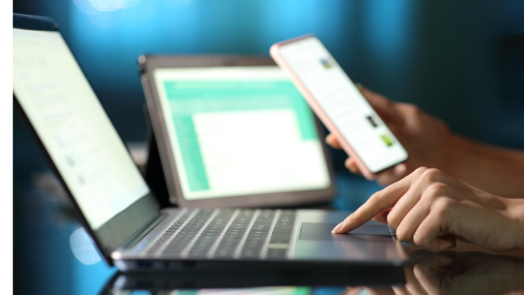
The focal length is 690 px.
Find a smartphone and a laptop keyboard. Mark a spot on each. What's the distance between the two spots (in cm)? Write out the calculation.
Smartphone: pixel (338, 104), depth ≈ 63.0 cm
Laptop keyboard: pixel (227, 234), depth ≈ 45.8 cm
Gap in the image plane ≈ 13.5 cm
Depth gap = 63.0 − 45.8 = 17.2 cm
Total distance = √(gap in the image plane² + depth gap²) = √(13.5² + 17.2²) = 21.9 cm
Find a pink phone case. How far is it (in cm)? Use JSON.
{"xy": [315, 104], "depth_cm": 61.9}
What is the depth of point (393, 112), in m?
0.716
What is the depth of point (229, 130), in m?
0.664
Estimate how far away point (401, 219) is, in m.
0.434
